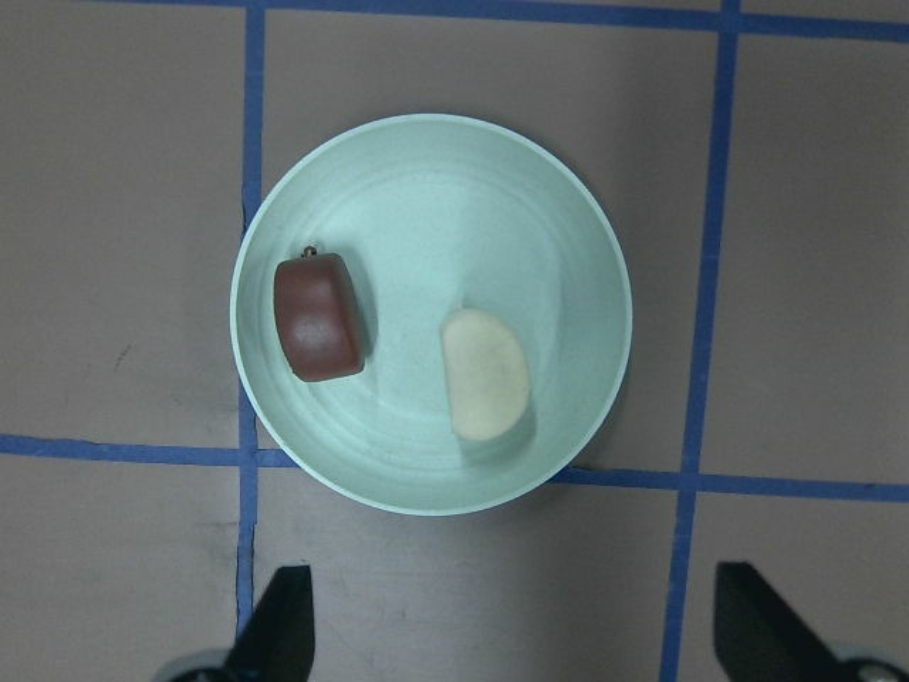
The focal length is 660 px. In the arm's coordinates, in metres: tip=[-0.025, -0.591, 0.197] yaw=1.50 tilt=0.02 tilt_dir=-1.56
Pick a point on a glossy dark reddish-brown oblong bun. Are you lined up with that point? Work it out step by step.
Glossy dark reddish-brown oblong bun: pixel (317, 313)
Going straight down, the gripper lands at: (491, 428)
Gap right in the image ≈ -0.082 m
Gap up in the image ≈ 0.055 m
Image right, in the arm's axes = (cos(yaw), sin(yaw)) = (cos(1.50), sin(1.50)) = (0.071, 0.997)
Image up, in the arm's axes = (-sin(yaw), cos(yaw)) = (-0.997, 0.071)
Move = gap right × image right + gap up × image up = -0.082 × (0.071, 0.997) + 0.055 × (-0.997, 0.071) = (-0.061, -0.078) m
Target = tip + move = (-0.025, -0.591) + (-0.061, -0.078) = (-0.086, -0.669) m
Distance to move = √((-0.061)² + (-0.078)²) = 0.099 m
Lined up (within 0.02 m)? 0.099 ≥ 0.02, so no
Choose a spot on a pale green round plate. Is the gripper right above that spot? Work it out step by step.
Pale green round plate: pixel (446, 212)
Going straight down, the gripper lands at: (491, 428)
Gap right in the image ≈ -0.023 m
Gap up in the image ≈ 0.106 m
Image right, in the arm's axes = (cos(yaw), sin(yaw)) = (cos(1.50), sin(1.50)) = (0.071, 0.997)
Image up, in the arm's axes = (-sin(yaw), cos(yaw)) = (-0.997, 0.071)
Move = gap right × image right + gap up × image up = -0.023 × (0.071, 0.997) + 0.106 × (-0.997, 0.071) = (-0.107, -0.015) m
Target = tip + move = (-0.025, -0.591) + (-0.107, -0.015) = (-0.132, -0.606) m
Distance to move = √((-0.107)² + (-0.015)²) = 0.108 m
Lined up (within 0.02 m)? 0.108 ≥ 0.02, so no
